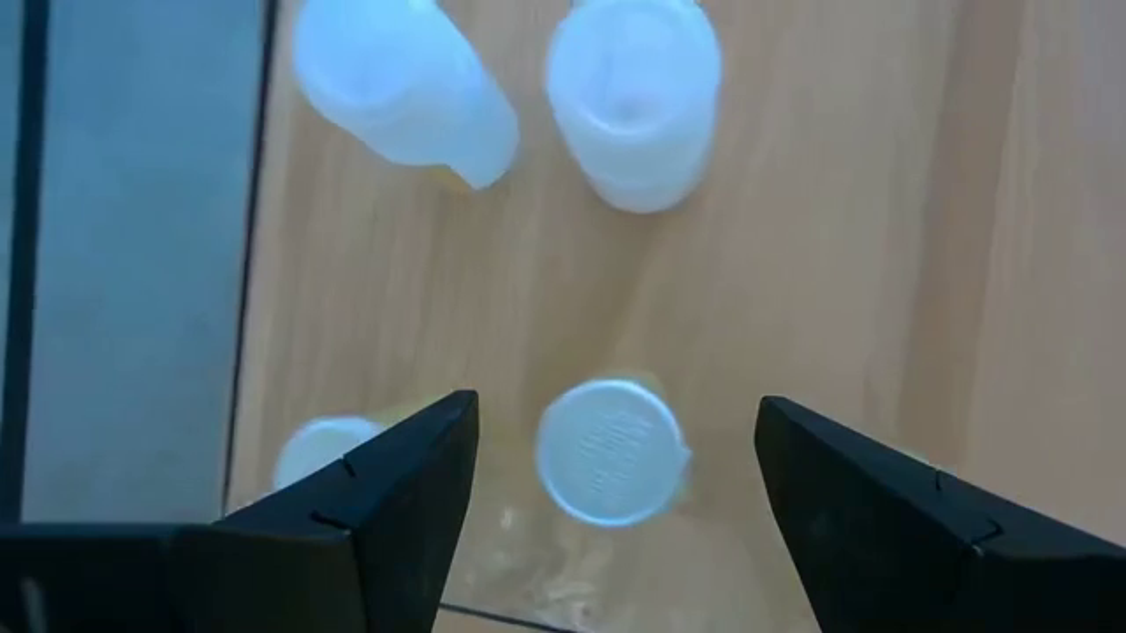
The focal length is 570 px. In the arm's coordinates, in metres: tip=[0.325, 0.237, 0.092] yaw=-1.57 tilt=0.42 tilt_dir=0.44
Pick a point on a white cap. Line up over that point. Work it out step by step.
White cap: pixel (611, 451)
Where the gripper would land: (620, 420)
Offset right in the picture ≈ -0.001 m
Offset up in the picture ≈ -0.004 m
Picture right, in the arm's axes = (cos(yaw), sin(yaw)) = (cos(-1.57), sin(-1.57)) = (0.001, -1.000)
Picture up, in the arm's axes = (-sin(yaw), cos(yaw)) = (1.000, 0.001)
Move = offset right × picture right + offset up × picture up = -0.001 × (0.001, -1.000) + (-0.004) × (1.000, 0.001) = (-0.004, 0.001) m
Goal = tip + move = (0.325, 0.237) + (-0.004, 0.001) = (0.321, 0.238) m
Length of the move = √((-0.004)² + 0.001²) = 0.004 m
Lined up to begin with (within 0.02 m)? 0.004 < 0.02, so yes
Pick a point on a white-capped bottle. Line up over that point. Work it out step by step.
White-capped bottle: pixel (636, 60)
Where the gripper would land: (620, 420)
Offset right in the picture ≈ 0.004 m
Offset up in the picture ≈ 0.066 m
Picture right, in the arm's axes = (cos(yaw), sin(yaw)) = (cos(-1.57), sin(-1.57)) = (0.001, -1.000)
Picture up, in the arm's axes = (-sin(yaw), cos(yaw)) = (1.000, 0.001)
Move = offset right × picture right + offset up × picture up = 0.004 × (0.001, -1.000) + 0.066 × (1.000, 0.001) = (0.066, -0.004) m
Goal = tip + move = (0.325, 0.237) + (0.066, -0.004) = (0.391, 0.233) m
Length of the move = √(0.066² + (-0.004)²) = 0.066 m
Lined up to begin with (within 0.02 m)? 0.066 ≥ 0.02, so no
